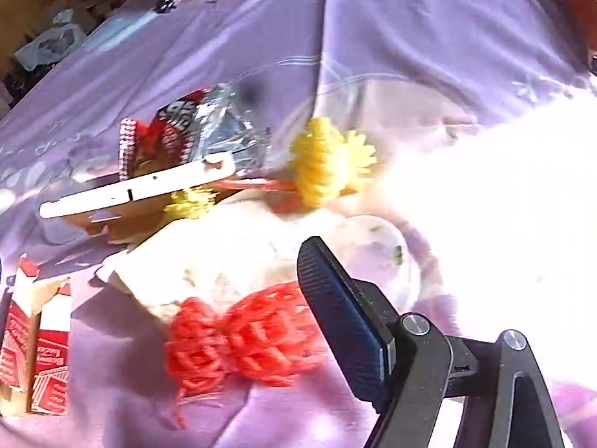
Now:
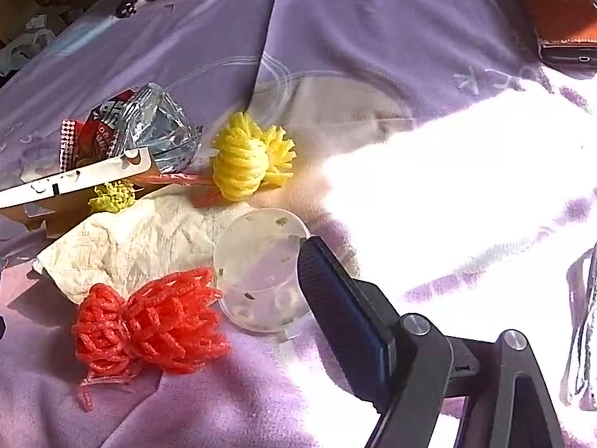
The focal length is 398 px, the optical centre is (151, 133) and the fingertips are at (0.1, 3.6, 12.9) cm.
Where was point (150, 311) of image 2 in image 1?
[253, 325]
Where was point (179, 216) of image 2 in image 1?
[261, 223]
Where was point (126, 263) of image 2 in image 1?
[211, 273]
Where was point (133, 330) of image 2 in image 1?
[234, 345]
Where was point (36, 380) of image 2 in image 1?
[114, 397]
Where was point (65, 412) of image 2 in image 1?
[152, 430]
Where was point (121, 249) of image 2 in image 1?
[205, 258]
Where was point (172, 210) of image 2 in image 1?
[252, 216]
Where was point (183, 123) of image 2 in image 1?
[251, 125]
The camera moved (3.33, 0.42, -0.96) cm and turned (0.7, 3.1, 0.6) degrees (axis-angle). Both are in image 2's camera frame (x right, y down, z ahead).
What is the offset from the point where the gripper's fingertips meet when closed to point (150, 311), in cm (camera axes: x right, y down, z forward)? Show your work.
In image 1: (253, 325)
Lens distortion: too large to triangulate
Estimated depth ≈ 14.5 cm
Right of the camera ≈ 0.0 cm
Down from the camera ≈ 7.0 cm
From the fingertips = (right, down, depth) - fingertips = (0.0, 7.0, 14.5) - (0.1, 3.6, 12.9) = (-0.1, 3.4, 1.6) cm
Is that point where the fingertips would close? no
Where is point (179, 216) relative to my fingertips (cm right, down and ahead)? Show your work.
In image 1: (261, 223)
Lens distortion: too large to triangulate
Estimated depth ≈ 21.7 cm
Right of the camera = (x - centre x) * depth / focal length = (179 - 151) * 21.7 / 398 = 1.5 cm
Down from the camera = (y - centre y) * depth / focal length = (216 - 133) * 21.7 / 398 = 4.5 cm
From the fingertips = (right, down, depth) - fingertips = (1.5, 4.5, 21.7) - (0.1, 3.6, 12.9) = (1.4, 0.9, 8.8) cm
Is that point where the fingertips would close? no
